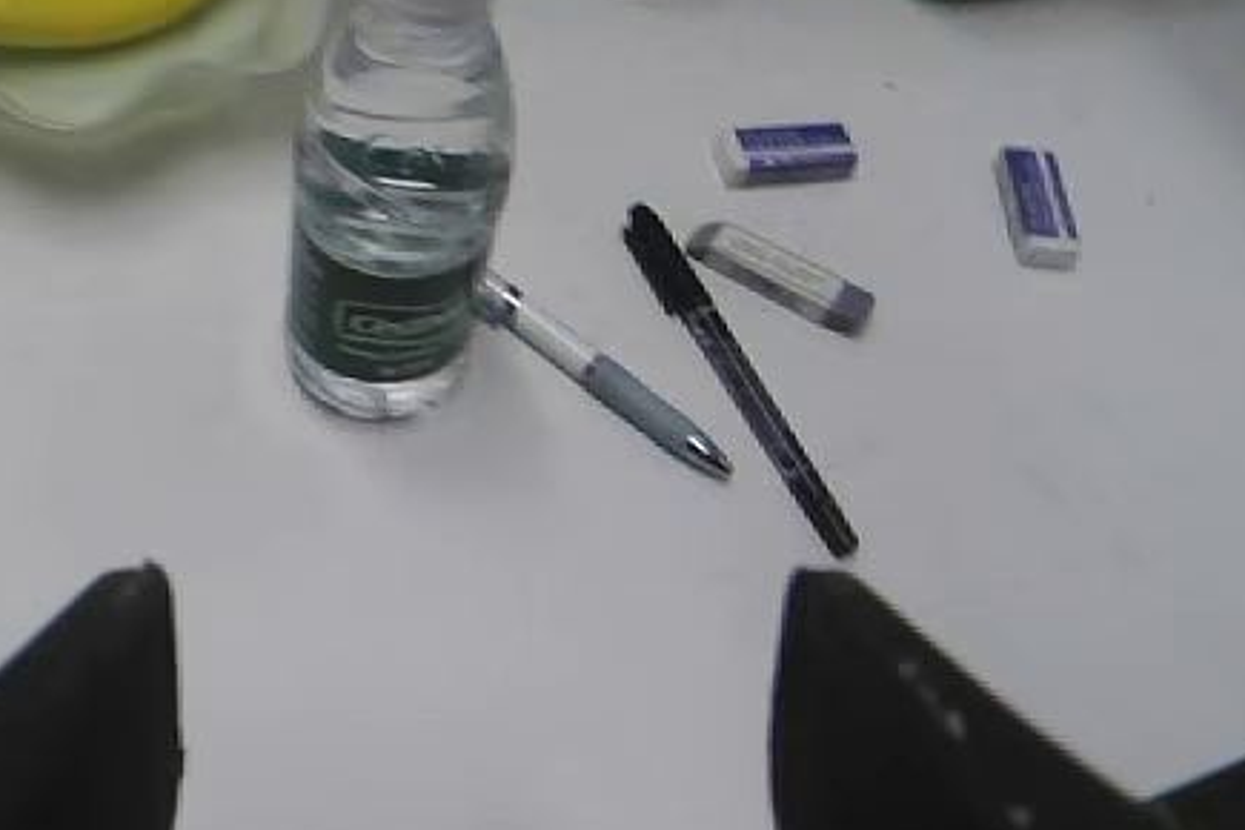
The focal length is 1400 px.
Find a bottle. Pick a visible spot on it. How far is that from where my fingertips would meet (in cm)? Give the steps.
Where the fingertips would meet: pixel (467, 662), depth ≈ 12.0 cm
Bottle: pixel (404, 130), depth ≈ 33.9 cm
Forward = object depth - fingertip depth = 33.9 - 12.0 = 21.9 cm
Right of the fingertips ≈ -1.1 cm
Down from the fingertips ≈ -7.1 cm
Distance = √(forward² + right² + down²) = √(21.9² + (-1.1)² + (-7.1)²) = 23.0 cm
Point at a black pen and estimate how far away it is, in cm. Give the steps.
Position in the image: (665, 270)
Edge pixels: (630, 211), (844, 553)
Span in the image = √((844 - 630)² + (553 - 211)²) = 403 px
Real span ≈ 13.6 cm
Depth = focal length × real span / span in the image = 1400 × 13.6 / 403 = 47.2 cm
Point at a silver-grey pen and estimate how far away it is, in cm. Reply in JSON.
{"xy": [622, 387], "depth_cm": 44.3}
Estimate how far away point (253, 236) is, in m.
0.474
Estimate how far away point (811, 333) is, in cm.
47.6
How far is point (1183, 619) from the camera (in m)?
0.425
